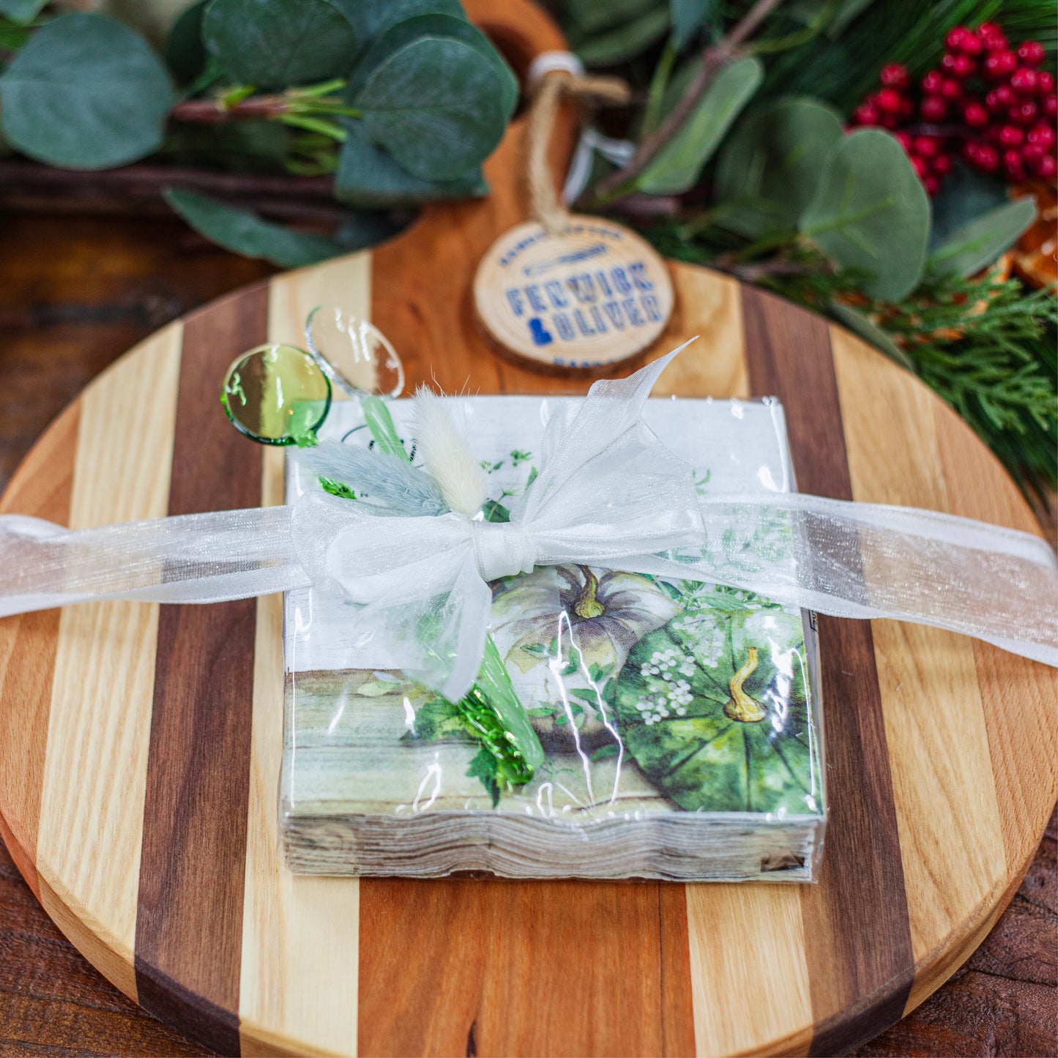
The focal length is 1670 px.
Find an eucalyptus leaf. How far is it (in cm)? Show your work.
Location: (249, 232)
Edges: (162, 194), (335, 255)
Size in the image = sqrt((335 - 162)^2 + (255 - 194)^2) = 183 px
True size ≈ 5.5 cm
Depth = focal length * true size / size in the image = 1670 * 5.5 / 183 = 50.2 cm
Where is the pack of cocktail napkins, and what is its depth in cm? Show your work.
Location: (589, 689)
Edges: (285, 774), (813, 634)
Size in the image = sqrt((813 - 285)^2 + (774 - 634)^2) = 546 px
True size ≈ 12.8 cm
Depth = focal length * true size / size in the image = 1670 * 12.8 / 546 = 39.2 cm
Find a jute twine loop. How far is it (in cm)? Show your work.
Location: (543, 135)
Edges: (534, 218), (579, 74)
Size in the image = sqrt((579 - 534)^2 + (218 - 74)^2) = 151 px
True size ≈ 4.5 cm
Depth = focal length * true size / size in the image = 1670 * 4.5 / 151 = 49.8 cm
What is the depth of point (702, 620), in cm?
40.5
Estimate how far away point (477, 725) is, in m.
0.39
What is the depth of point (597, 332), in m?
0.47
